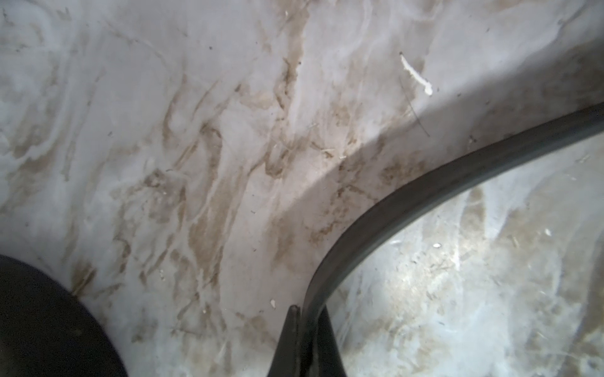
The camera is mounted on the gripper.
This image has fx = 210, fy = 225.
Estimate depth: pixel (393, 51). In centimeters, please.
~8.3 cm
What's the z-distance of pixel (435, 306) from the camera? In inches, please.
~3.5 in
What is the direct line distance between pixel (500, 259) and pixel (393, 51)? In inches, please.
~3.5 in
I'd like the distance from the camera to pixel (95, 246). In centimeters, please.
~11.1 cm
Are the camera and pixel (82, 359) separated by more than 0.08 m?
yes
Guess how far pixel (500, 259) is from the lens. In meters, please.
~0.084 m
